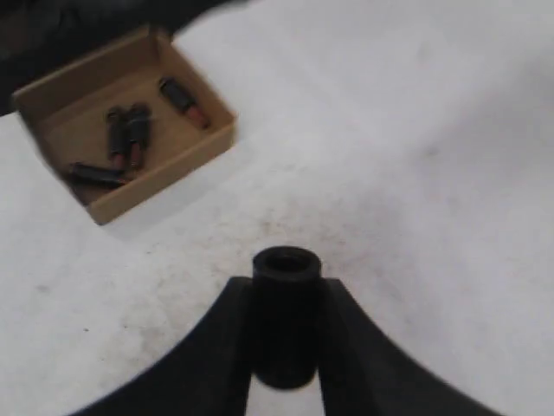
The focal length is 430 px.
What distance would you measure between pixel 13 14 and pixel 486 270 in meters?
0.502

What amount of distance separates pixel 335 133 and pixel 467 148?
0.120 meters

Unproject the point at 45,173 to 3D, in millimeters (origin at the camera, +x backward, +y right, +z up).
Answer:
(-377, -203, 14)

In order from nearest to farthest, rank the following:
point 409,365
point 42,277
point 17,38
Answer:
point 409,365
point 42,277
point 17,38

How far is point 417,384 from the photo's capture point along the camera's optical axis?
0.069 metres

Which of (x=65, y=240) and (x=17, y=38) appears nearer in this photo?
(x=65, y=240)

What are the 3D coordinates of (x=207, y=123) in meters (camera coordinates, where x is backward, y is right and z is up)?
(-0.389, -0.064, 0.060)

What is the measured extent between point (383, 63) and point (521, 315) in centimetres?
25.2

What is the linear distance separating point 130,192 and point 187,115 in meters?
0.091

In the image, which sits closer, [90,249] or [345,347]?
[345,347]

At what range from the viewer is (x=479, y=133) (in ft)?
1.305

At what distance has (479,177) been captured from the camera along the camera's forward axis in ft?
1.265

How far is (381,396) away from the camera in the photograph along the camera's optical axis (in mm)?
65

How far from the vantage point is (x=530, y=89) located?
1.350 ft

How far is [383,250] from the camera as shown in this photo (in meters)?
0.364

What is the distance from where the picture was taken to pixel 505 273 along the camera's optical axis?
0.360 metres

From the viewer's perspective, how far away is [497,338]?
1.127ft

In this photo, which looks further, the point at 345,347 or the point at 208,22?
the point at 208,22

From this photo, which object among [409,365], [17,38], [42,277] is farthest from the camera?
[17,38]

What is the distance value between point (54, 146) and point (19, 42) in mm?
119

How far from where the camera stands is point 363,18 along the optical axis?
0.431 meters

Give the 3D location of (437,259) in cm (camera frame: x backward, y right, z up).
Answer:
(-36.2, 13.5, -5.9)
